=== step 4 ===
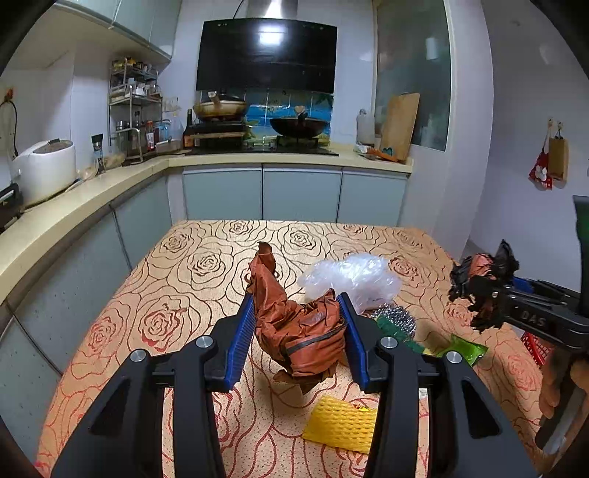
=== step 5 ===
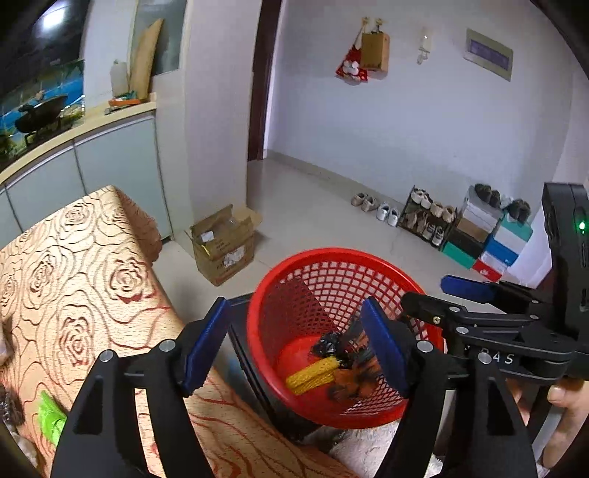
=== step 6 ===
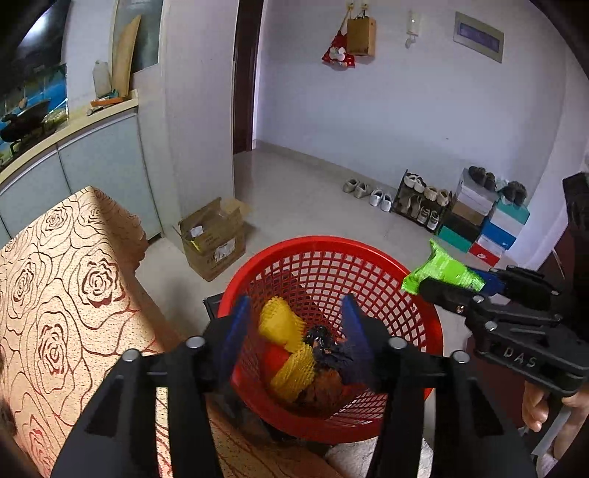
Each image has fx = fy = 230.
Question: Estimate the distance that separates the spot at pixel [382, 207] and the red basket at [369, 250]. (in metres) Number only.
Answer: 1.470

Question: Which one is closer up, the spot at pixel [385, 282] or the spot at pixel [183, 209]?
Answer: spot at pixel [385, 282]

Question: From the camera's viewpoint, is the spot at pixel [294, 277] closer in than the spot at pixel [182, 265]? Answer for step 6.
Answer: yes

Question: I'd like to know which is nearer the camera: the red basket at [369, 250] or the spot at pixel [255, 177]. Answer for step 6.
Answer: red basket at [369, 250]

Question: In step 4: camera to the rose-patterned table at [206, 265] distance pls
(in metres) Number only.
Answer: 0.365

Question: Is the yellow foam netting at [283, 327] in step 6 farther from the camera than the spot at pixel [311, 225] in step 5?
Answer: no

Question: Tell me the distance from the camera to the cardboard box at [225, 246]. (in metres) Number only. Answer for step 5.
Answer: 0.924

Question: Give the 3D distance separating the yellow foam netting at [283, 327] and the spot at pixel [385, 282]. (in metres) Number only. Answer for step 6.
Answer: 0.132

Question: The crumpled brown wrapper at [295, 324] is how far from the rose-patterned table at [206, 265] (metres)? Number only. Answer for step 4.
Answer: 0.304

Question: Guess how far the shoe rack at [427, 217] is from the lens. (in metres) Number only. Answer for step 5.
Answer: 1.413

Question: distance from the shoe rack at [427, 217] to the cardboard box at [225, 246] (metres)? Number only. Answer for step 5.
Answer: 1.348

